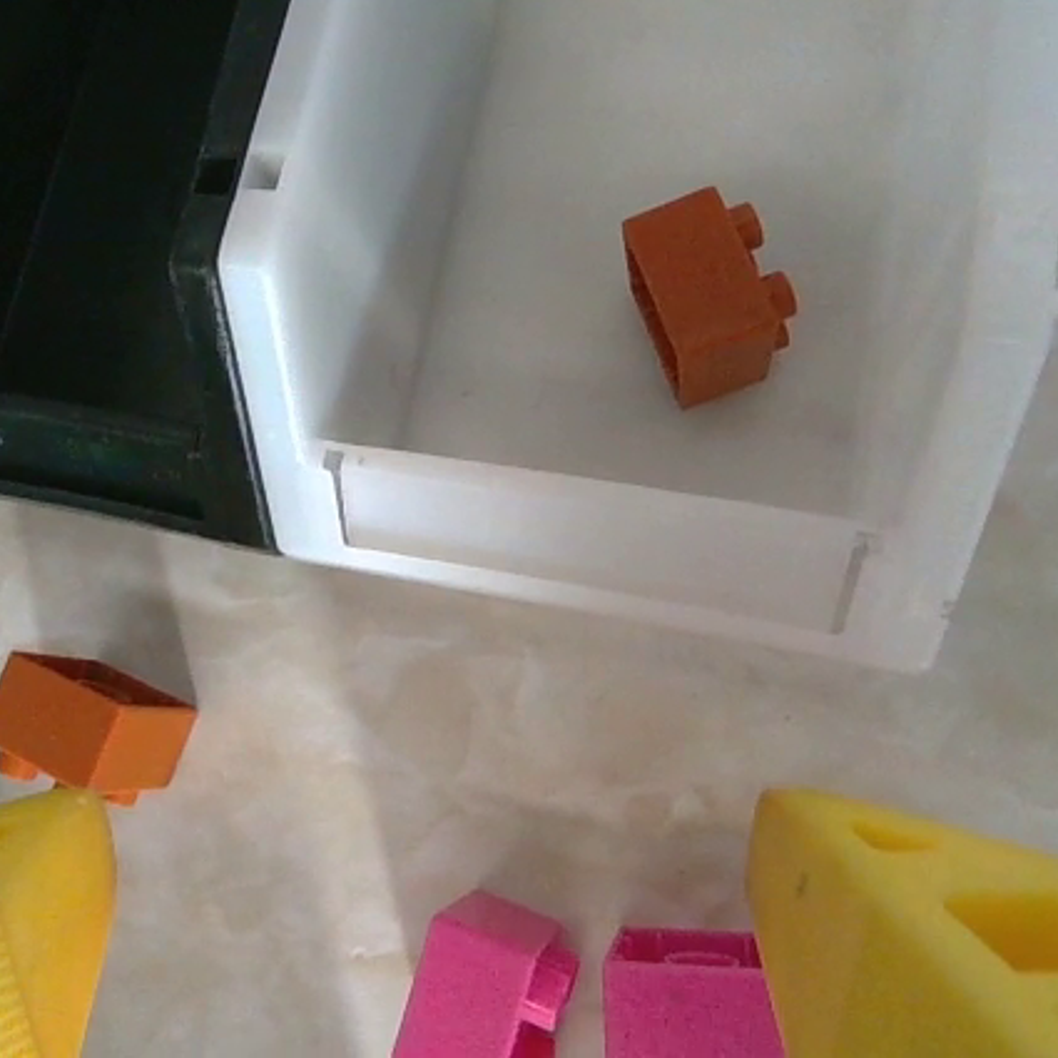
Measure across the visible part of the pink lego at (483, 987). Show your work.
Physical size ≈ 2.5 cm
Edge pixels: (419, 968), (560, 1010)
Size in the image = √((560 - 419)² + (1010 - 968)²) = 147 px
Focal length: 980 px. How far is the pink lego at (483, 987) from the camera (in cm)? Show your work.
Depth = focal length × physical size / size in the image = 980 × 2.5 / 147 = 16.7 cm
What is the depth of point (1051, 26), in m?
0.134
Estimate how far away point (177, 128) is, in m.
0.269
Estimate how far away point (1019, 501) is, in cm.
19.1
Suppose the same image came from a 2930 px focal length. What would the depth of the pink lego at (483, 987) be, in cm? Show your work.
Depth = focal length × physical size / size in the image = 2930 × 2.5 / 147 = 49.8 cm
